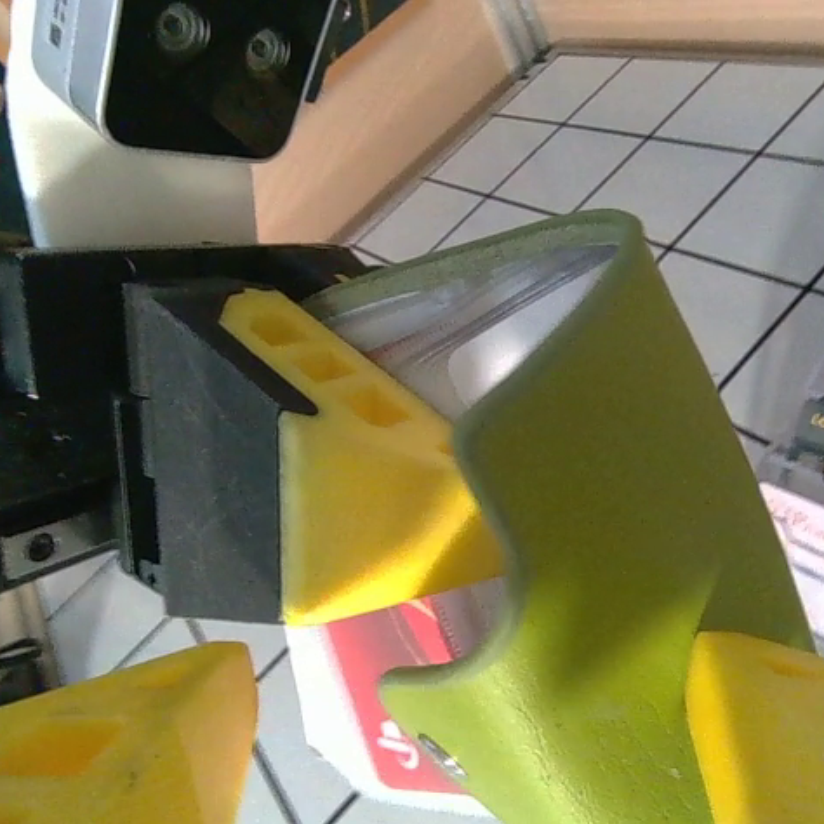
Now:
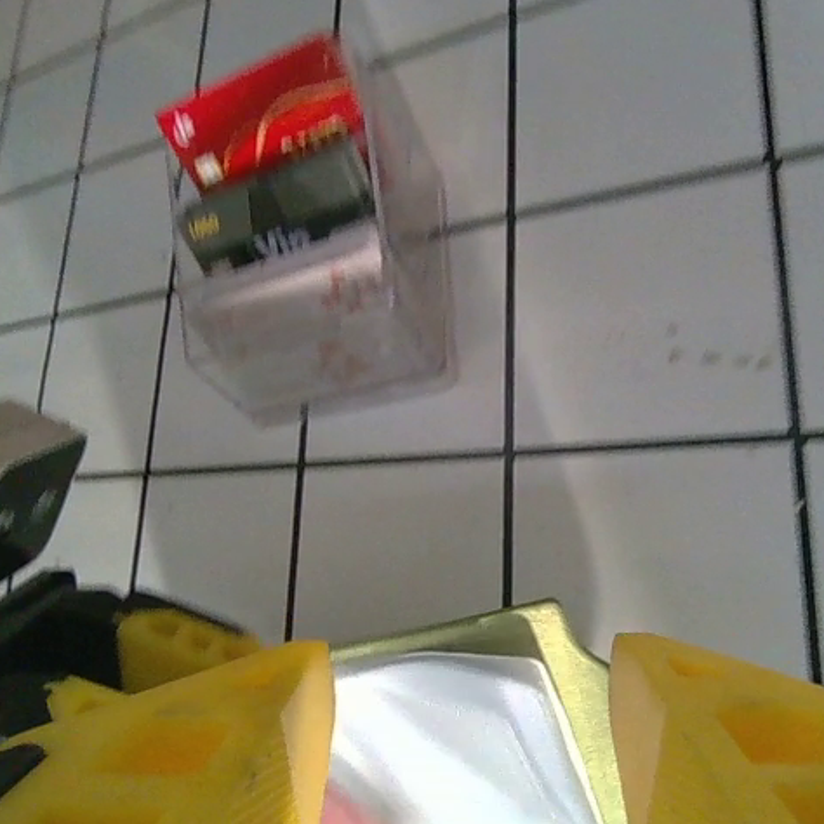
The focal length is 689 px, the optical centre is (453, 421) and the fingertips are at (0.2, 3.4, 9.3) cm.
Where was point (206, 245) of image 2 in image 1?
[816, 437]
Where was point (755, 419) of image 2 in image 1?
out of view
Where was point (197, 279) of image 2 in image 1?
[780, 451]
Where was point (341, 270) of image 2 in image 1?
out of view
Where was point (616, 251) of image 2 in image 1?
out of view
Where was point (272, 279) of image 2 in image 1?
out of view
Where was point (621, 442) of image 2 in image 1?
out of view
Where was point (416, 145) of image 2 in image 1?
out of view
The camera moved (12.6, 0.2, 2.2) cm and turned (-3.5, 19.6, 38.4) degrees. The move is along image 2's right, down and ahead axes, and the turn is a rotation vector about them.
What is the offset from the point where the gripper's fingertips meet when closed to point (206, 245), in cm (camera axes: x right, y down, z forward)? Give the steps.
In image 1: (816, 437)
Lens distortion: small
With the camera's turn undone = (816, 437) rotated by (3.5, -19.6, -38.4) degrees = (496, 262)
Shift in x = 496 - 206 = 290 px
Pixels from centre = 496 - 453 = 43 px
Depth = (focal length * move right - pixels from centre * move ahead) / shift = (689 * 12.6 - 43 * 2.2) / 290 = (8681.4 - 94.6) / 290 = 8586.8 / 290 = 29.6 cm
Right of the camera = (x - centre x) * depth / focal length = (206 - 453) * 29.6 / 689 = -10.6 cm
Down from the camera = (y - centre y) * depth / focal length = (245 - 421) * 29.6 / 689 = -7.6 cm
Offset = (right, down, depth) - fingertips = (-10.6, -7.6, 29.6) - (0.2, 3.4, 9.3) = (-10.8, -11.0, 20.3) cm
Is that point where the fingertips would close? no
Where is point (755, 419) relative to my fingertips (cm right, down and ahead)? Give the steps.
In image 1: out of view, so can't triangulate
Depth ~ 22.7 cm
Right of the camera = (x - centre x) * depth / focal length = (755 - 453) * 22.7 / 689 = 9.9 cm
Down from the camera = (y - centre y) * depth / focal length = (419 - 421) * 22.7 / 689 = -0.1 cm
Offset = (right, down, depth) - fingertips = (9.9, -0.1, 22.7) - (0.2, 3.4, 9.3) = (9.7, -3.5, 13.4) cm
Is that point where the fingertips would close? no
